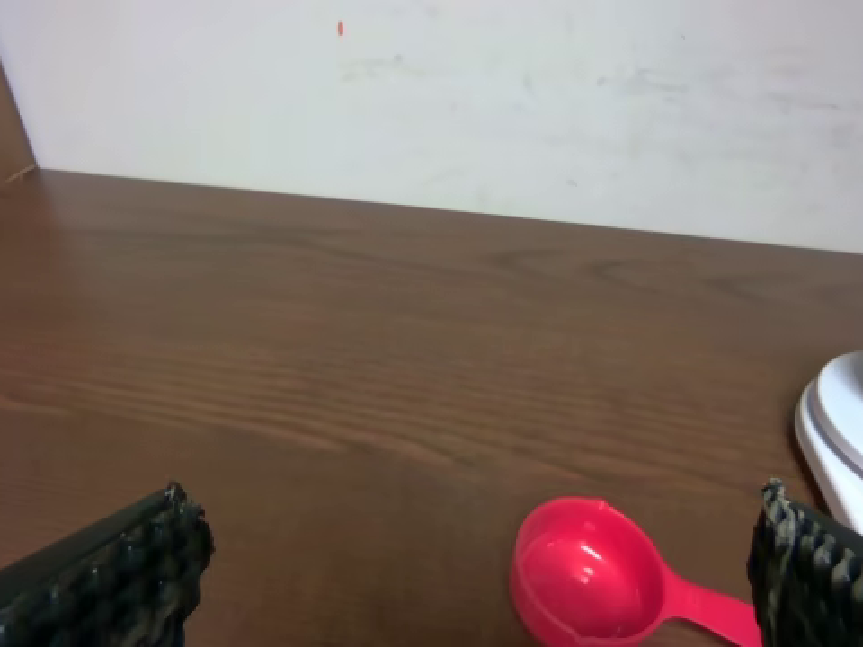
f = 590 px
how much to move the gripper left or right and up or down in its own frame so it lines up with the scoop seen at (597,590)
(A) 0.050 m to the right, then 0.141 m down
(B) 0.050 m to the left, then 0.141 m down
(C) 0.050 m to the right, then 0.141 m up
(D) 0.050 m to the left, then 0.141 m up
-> A
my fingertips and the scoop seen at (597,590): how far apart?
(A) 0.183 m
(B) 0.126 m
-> A
